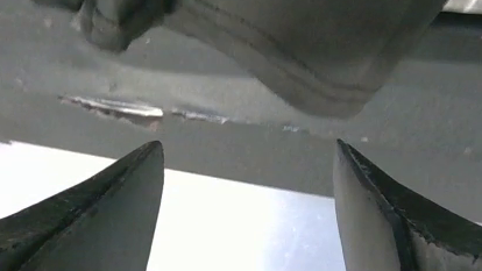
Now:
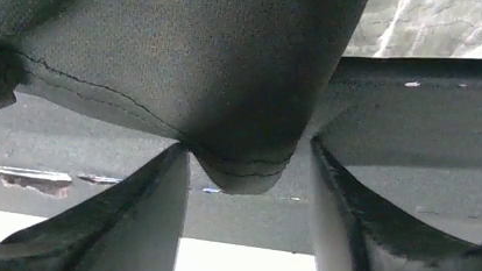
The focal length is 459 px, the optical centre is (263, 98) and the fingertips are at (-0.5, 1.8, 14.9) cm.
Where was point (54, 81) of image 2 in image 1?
[196, 12]
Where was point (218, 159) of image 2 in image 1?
[324, 85]
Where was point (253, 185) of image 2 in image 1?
[346, 110]
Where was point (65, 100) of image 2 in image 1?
[198, 30]
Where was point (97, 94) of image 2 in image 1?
[230, 25]
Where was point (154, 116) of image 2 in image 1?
[273, 48]
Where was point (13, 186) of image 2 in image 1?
[107, 118]
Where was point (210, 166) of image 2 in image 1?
[312, 93]
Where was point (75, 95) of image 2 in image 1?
[210, 25]
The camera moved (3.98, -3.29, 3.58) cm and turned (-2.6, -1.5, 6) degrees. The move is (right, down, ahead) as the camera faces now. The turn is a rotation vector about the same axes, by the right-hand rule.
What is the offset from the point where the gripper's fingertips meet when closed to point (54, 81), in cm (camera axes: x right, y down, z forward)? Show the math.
In image 1: (196, 12)
Lens distortion: small
Corrected for the turn = (196, 12) rotated by (2.6, 1.5, -6) degrees = (198, -2)
Parallax in x = 198 - 54 = 144 px
Pixels from centre = 198 - 263 = -65 px
Depth = (focal length * move right - pixels from centre * move ahead) / parallax = (459 * 3.98 - (-65) * 3.58) / 144 = (1826.82 - (-232.7)) / 144 = 2059.52 / 144 = 14.3 cm
Right of the camera = (x - centre x) * depth / focal length = (54 - 263) * 14.3 / 459 = -6.5 cm
Down from the camera = (y - centre y) * depth / focal length = (81 - 98) * 14.3 / 459 = -0.5 cm
Offset = (right, down, depth) - fingertips = (-6.5, -0.5, 14.3) - (-0.5, 1.8, 14.9) = (-6.0, -2.3, -0.6) cm
Between the fingers? no
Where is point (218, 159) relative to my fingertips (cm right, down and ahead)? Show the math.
In image 1: (324, 85)
Lens distortion: small
Corrected for the turn = (324, 85) rotated by (2.6, 1.5, -6) degrees = (334, 57)
Parallax in x = 334 - 218 = 116 px
Pixels from centre = 334 - 263 = 71 px
Depth = (focal length * move right - pixels from centre * move ahead) / parallax = (459 * 3.98 - 71 * 3.58) / 116 = (1826.82 - 254.18) / 116 = 1572.64 / 116 = 13.6 cm
Right of the camera = (x - centre x) * depth / focal length = (218 - 263) * 13.6 / 459 = -1.3 cm
Down from the camera = (y - centre y) * depth / focal length = (159 - 98) * 13.6 / 459 = 1.8 cm
Offset = (right, down, depth) - fingertips = (-1.3, 1.8, 13.6) - (-0.5, 1.8, 14.9) = (-0.8, 0.0, -1.3) cm
Between the fingers? maybe
